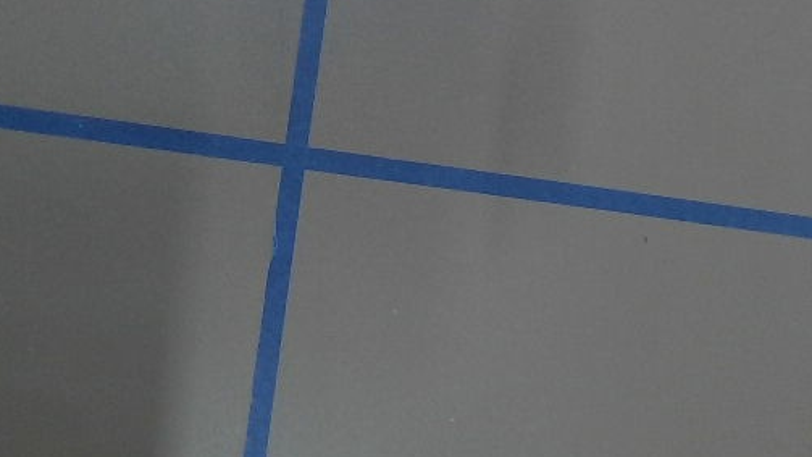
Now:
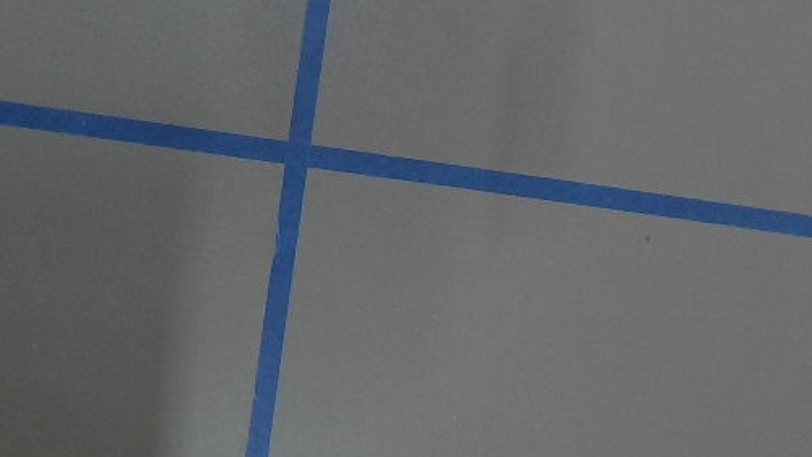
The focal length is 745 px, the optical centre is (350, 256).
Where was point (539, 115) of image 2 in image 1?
[537, 117]
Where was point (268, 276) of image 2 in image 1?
[266, 279]
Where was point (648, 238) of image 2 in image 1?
[646, 239]
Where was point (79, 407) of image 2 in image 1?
[77, 410]
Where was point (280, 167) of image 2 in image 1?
[277, 169]
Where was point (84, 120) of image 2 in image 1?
[81, 123]
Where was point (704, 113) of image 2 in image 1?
[702, 115]
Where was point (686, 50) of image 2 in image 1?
[684, 52]
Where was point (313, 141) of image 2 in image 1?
[311, 143]
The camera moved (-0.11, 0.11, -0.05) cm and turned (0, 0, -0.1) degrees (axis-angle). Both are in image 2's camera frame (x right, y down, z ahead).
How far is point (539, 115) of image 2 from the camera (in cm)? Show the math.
In image 1: (537, 117)
Lens distortion: small
With the camera's turn undone = (537, 117) rotated by (0, 0, 0.1) degrees = (537, 117)
Shift in x = 537 - 539 = -2 px, too small to triangulate
Depth ≈ 34.3 cm
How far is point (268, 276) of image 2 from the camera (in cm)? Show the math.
In image 1: (266, 279)
Lens distortion: small
With the camera's turn undone = (266, 279) rotated by (0, 0, 0.1) degrees = (266, 279)
Shift in y = 279 - 276 = 3 px, too small to triangulate
Depth ≈ 33.4 cm
